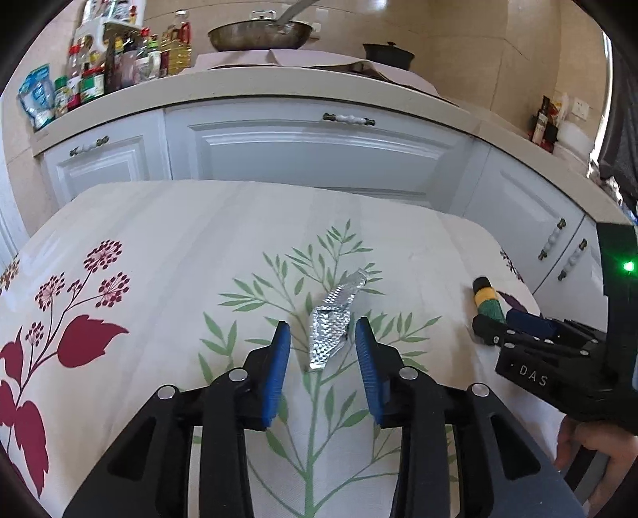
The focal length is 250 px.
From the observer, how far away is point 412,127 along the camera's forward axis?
19.64 inches

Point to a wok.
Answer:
(259, 35)

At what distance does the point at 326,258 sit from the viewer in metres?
0.223

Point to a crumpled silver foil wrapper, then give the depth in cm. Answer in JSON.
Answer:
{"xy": [330, 324], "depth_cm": 15.8}

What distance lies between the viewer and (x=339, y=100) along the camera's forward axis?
41.9cm

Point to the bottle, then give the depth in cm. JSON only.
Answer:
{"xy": [487, 300], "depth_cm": 18.3}

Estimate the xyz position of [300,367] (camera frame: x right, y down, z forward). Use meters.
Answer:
(-0.014, 0.063, 0.143)

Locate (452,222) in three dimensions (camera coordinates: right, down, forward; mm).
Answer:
(192, -67, 322)

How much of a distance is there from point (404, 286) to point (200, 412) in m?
0.188

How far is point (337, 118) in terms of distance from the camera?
1.422 feet

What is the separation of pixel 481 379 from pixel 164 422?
0.197 metres

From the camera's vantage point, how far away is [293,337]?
0.521 feet

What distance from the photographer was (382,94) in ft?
1.363

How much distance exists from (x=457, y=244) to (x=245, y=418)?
0.301m

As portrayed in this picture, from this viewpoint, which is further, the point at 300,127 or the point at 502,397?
the point at 300,127

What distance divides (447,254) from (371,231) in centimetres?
9.5

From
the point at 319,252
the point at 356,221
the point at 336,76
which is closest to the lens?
the point at 319,252

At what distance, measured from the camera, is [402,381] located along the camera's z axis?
2.90 inches

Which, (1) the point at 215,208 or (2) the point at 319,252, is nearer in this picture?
(2) the point at 319,252

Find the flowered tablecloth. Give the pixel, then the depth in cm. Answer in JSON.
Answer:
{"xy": [159, 248], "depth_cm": 20.5}

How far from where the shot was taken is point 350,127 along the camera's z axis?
0.476 metres
